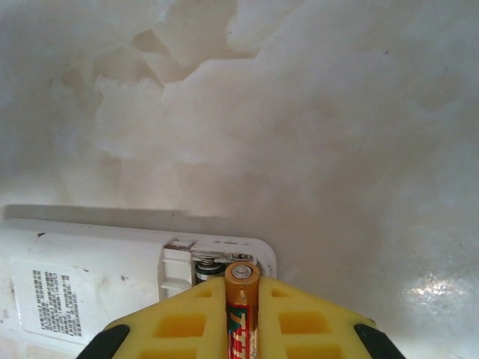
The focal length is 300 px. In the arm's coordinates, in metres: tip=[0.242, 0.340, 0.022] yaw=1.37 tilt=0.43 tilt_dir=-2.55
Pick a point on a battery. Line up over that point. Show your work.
Battery: at (242, 274)
Spot straight below the gripper: (241, 293)
Gap right in the picture ≈ 0.002 m
Gap up in the picture ≈ 0.009 m
Picture right, in the arm's axes = (cos(yaw), sin(yaw)) = (cos(1.37), sin(1.37)) = (0.199, 0.980)
Picture up, in the arm's axes = (-sin(yaw), cos(yaw)) = (-0.980, 0.199)
Move = gap right × picture right + gap up × picture up = 0.002 × (0.199, 0.980) + 0.009 × (-0.980, 0.199) = (-0.008, 0.004) m
New position = tip + move = (0.242, 0.340) + (-0.008, 0.004) = (0.234, 0.344) m
Distance to move = √((-0.008)² + 0.004²) = 0.009 m
Lined up before moving (within 0.02 m)? 0.009 < 0.02, so yes
